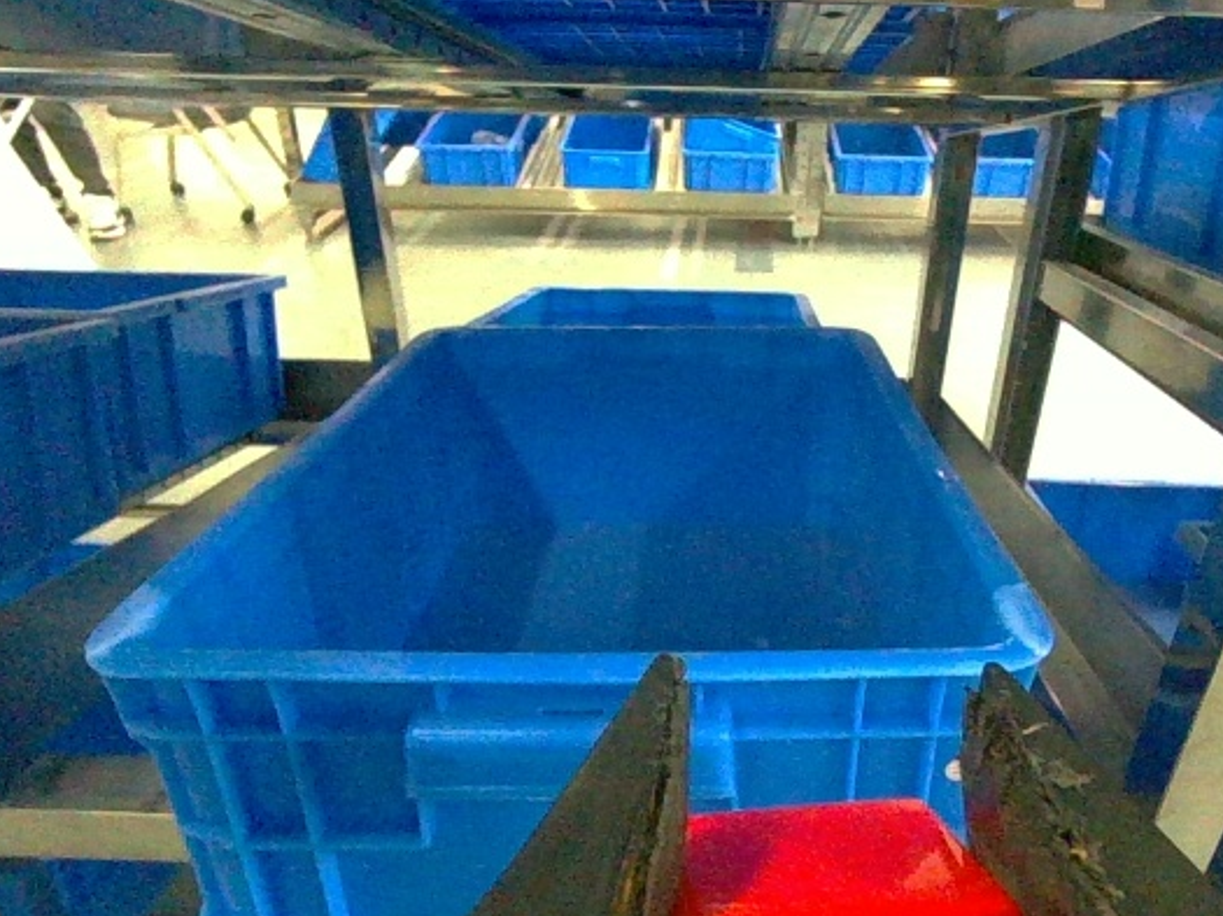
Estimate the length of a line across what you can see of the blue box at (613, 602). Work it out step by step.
Actual size ≈ 32.8 cm
Edges: (136, 738), (970, 502)
Size in the image = √((970 - 136)² + (738 - 502)²) = 867 px
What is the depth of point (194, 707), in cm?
29.8
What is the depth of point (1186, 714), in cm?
43.3
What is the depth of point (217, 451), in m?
1.014
